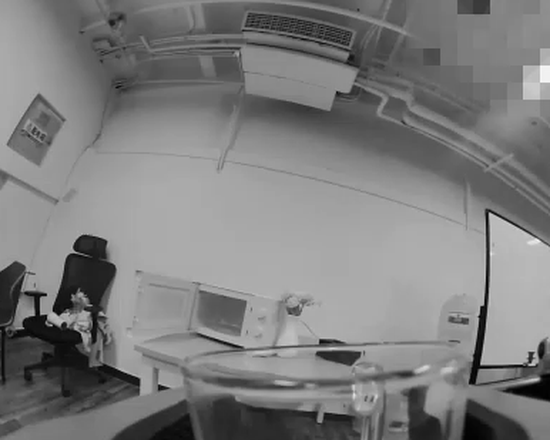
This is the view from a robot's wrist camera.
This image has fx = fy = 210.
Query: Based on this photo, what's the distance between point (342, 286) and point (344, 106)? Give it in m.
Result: 2.09 metres
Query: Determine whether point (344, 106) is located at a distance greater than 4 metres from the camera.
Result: no
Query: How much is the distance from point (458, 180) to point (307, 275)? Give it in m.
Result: 2.17 metres
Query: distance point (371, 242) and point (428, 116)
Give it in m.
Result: 1.31 metres
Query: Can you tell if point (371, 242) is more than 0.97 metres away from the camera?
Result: yes
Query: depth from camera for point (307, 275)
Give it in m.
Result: 1.75 metres
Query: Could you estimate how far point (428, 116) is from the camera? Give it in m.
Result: 1.64 metres
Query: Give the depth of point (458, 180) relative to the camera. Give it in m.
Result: 2.05 metres
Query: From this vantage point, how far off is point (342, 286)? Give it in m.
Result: 1.69 metres
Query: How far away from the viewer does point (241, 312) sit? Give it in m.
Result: 0.99 metres
